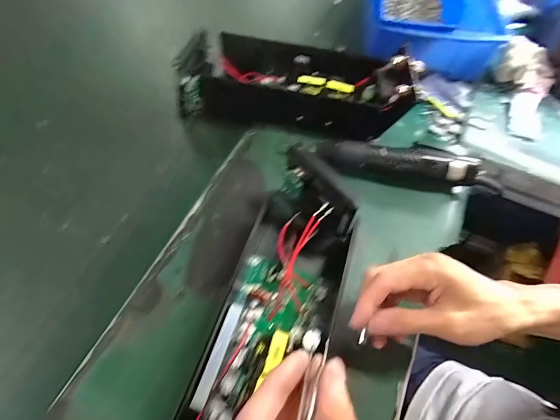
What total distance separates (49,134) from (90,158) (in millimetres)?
143

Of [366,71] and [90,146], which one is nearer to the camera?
[366,71]

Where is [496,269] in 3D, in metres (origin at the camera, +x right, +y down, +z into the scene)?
(0.705, 0.193, 1.012)

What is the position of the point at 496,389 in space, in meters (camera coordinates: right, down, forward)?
(0.260, 0.215, 0.371)

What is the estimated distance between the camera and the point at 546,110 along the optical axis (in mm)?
466

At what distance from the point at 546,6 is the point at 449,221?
1.516ft

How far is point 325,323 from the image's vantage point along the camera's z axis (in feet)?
1.022

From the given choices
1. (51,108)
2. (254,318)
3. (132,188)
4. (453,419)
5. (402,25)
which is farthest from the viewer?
(132,188)

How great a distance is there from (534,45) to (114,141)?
3.948 ft

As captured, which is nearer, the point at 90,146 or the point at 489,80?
the point at 489,80

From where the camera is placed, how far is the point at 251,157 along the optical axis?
1.371ft

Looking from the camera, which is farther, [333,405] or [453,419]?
[453,419]

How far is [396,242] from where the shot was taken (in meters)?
0.359

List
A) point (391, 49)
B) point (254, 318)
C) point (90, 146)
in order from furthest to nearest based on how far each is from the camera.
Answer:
point (90, 146) > point (391, 49) > point (254, 318)

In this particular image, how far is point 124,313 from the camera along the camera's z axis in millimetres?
309

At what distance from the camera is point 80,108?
1061 mm

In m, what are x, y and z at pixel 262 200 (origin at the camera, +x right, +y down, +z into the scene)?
(-0.022, -0.013, 0.394)

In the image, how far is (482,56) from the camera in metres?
0.457

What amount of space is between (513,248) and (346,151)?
0.875 meters

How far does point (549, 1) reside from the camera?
0.524 m

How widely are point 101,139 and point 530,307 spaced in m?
1.281

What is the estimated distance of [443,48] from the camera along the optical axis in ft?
1.473
